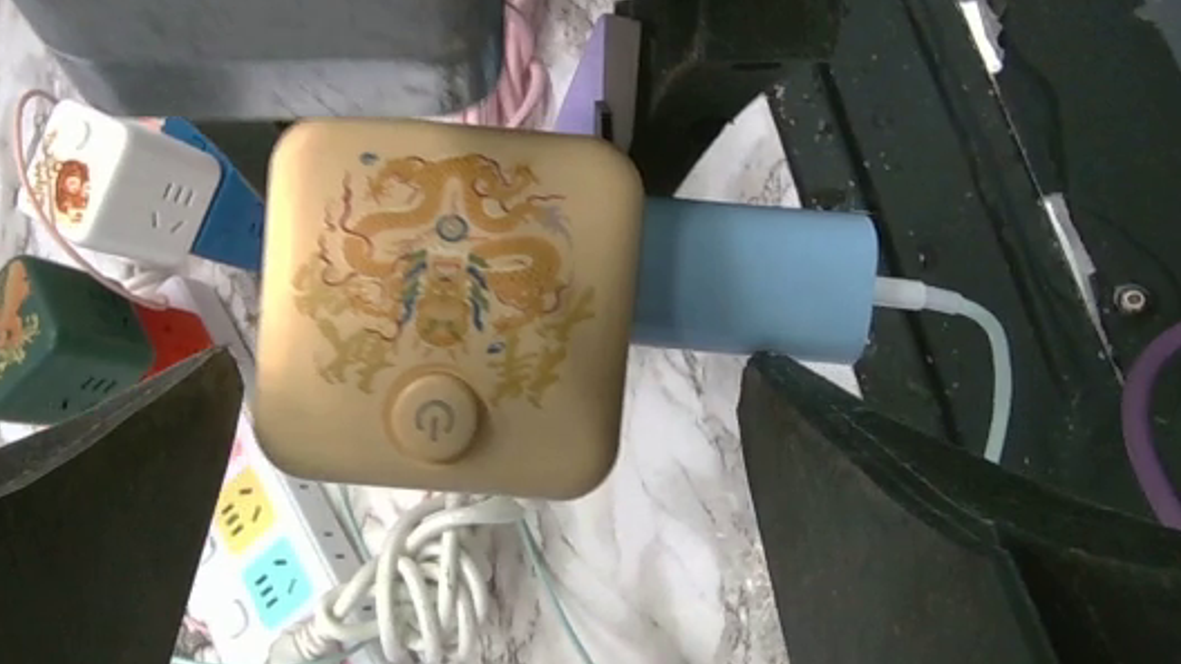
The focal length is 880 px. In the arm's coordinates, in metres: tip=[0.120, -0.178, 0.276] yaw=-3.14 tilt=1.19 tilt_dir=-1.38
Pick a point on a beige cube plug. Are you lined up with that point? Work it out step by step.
Beige cube plug: pixel (450, 264)
Where the gripper would land, going straight down: (491, 380)
Gap right in the image ~ 0.006 m, after correcting for the viewing angle (in raw pixels, the point is left of the landing spot)
Gap up in the image ~ 0.013 m
Image right, in the arm's axes = (cos(yaw), sin(yaw)) = (cos(-3.14), sin(-3.14)) = (-1.000, -0.002)
Image up, in the arm's axes = (-sin(yaw), cos(yaw)) = (0.002, -1.000)
Move = gap right * image right + gap up * image up = 0.006 * (-1.000, -0.002) + 0.013 * (0.002, -1.000) = (-0.006, -0.013) m
Target = tip + move = (0.120, -0.178) + (-0.006, -0.013) = (0.114, -0.191) m
Length of the move = sqrt((-0.006)**2 + (-0.013)**2) = 0.014 m
Lined up (within 0.02 m)? 0.014 < 0.02, so yes
